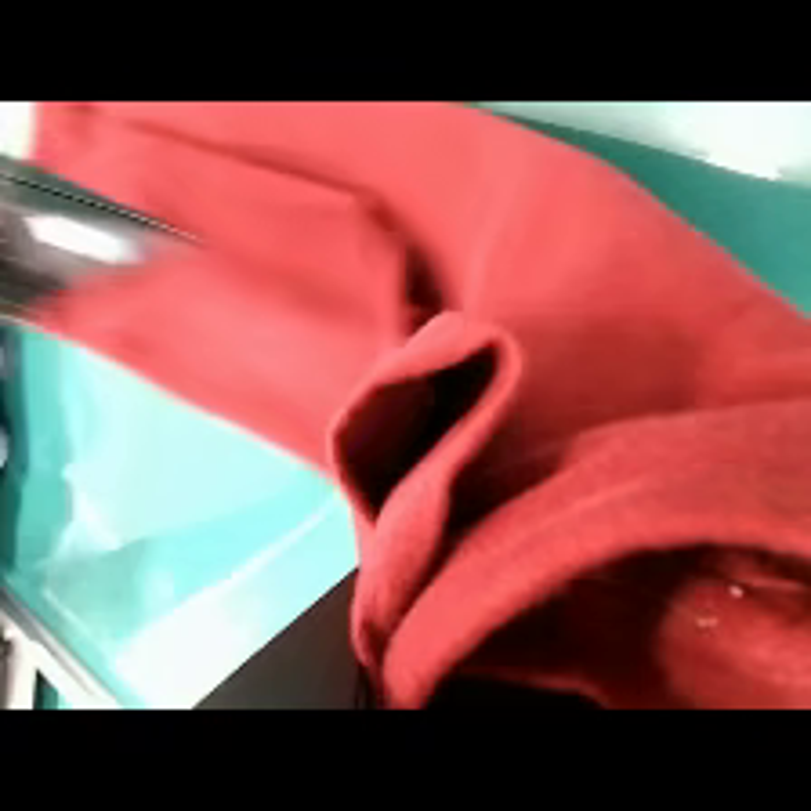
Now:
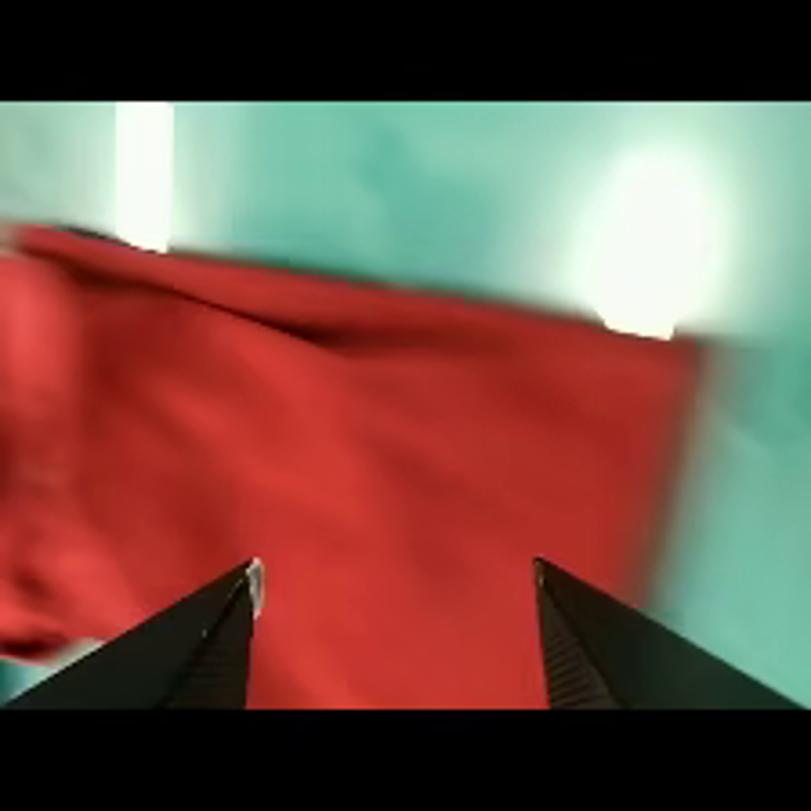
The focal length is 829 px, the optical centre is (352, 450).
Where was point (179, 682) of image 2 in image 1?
on the gripper
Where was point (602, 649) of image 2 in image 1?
on the gripper
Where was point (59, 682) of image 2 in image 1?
on the gripper
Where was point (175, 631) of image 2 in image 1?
on the gripper
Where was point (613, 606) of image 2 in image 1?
on the gripper
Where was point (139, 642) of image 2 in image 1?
on the gripper
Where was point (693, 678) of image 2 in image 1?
on the gripper
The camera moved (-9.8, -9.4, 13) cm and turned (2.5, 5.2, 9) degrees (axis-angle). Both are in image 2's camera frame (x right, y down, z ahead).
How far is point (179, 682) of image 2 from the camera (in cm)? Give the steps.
Match in image 1: it moves with the camera, so can't triangulate
Depth by eye ≈ 11.9 cm
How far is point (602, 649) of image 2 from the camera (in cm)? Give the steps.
Match in image 1: it moves with the camera, so can't triangulate
Depth by eye ≈ 13.2 cm
